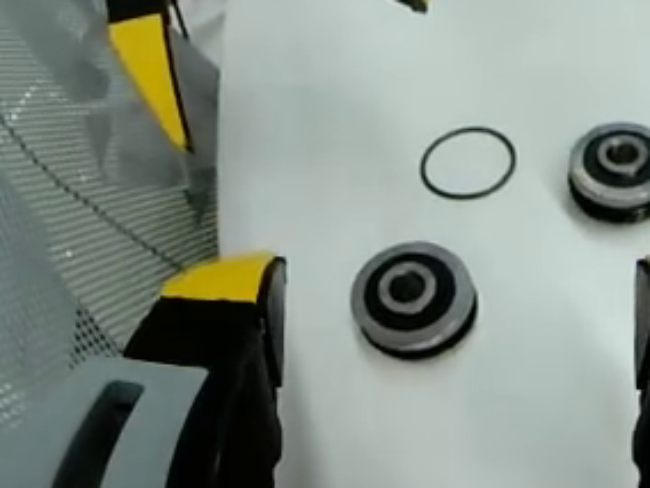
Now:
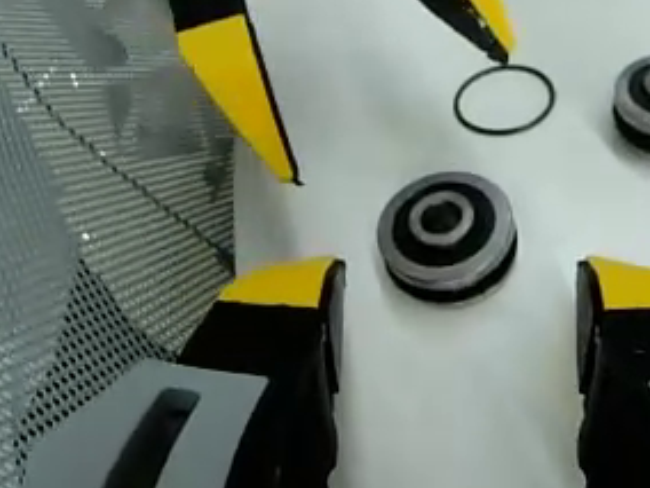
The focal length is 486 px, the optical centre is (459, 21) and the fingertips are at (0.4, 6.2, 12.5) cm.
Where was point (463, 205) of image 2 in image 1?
[426, 275]
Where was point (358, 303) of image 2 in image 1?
[336, 358]
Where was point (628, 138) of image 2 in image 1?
[583, 208]
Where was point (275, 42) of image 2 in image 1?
[239, 70]
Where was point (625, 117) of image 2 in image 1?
[580, 190]
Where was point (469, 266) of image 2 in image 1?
[433, 330]
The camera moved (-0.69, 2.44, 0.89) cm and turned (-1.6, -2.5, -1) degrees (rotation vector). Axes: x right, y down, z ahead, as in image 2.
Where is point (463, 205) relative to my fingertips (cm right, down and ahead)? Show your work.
Match in image 1: (426, 275)
Lens distortion: too large to triangulate
Estimated depth ≈ 13.9 cm
Right of the camera ≈ 0.1 cm
Down from the camera ≈ 5.5 cm
From the fingertips = (right, down, depth) − fingertips = (0.1, 5.5, 13.9) − (0.4, 6.2, 12.5) = (-0.3, -0.7, 1.4) cm
Between the fingers? maybe
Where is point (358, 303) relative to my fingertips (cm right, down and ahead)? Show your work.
Match in image 1: (336, 358)
Lens distortion: too large to triangulate
Estimated depth ≈ 13.3 cm
Right of the camera ≈ -3.2 cm
Down from the camera ≈ 8.9 cm
From the fingertips = (right, down, depth) − fingertips = (-3.2, 8.9, 13.3) − (0.4, 6.2, 12.5) = (-3.6, 2.7, 0.8) cm
Between the fingers? no
